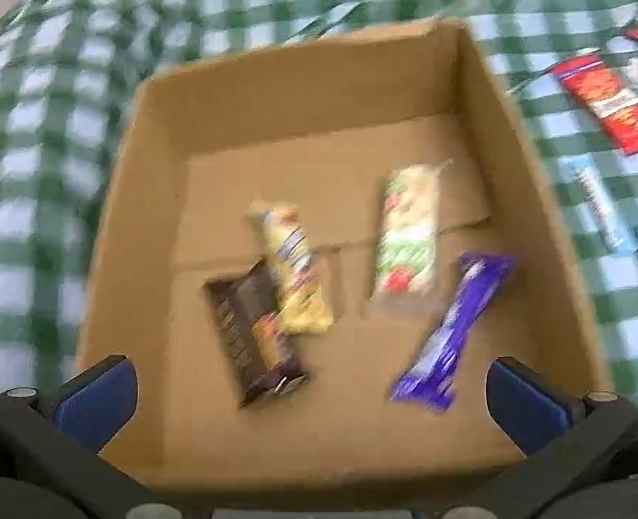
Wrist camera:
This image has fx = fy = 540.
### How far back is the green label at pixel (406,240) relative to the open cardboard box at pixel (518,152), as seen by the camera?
Approx. 2.0 in.

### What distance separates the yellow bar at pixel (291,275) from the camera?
Approx. 14.8 in.

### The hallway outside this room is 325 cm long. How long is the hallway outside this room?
325 cm

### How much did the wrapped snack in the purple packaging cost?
I can't tell its price from the photo.

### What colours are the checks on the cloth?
The checks on the cloth are green and white.

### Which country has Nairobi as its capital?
Nairobi is the capital of Kenya.

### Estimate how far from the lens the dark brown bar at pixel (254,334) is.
Approx. 14.4 in.

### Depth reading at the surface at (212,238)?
Approx. 17.1 in.

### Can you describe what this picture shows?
A gripper's two fingertips reach toward an open box holding four wrapped snack bars, with more wrapped items lying outside it on a checked cloth.

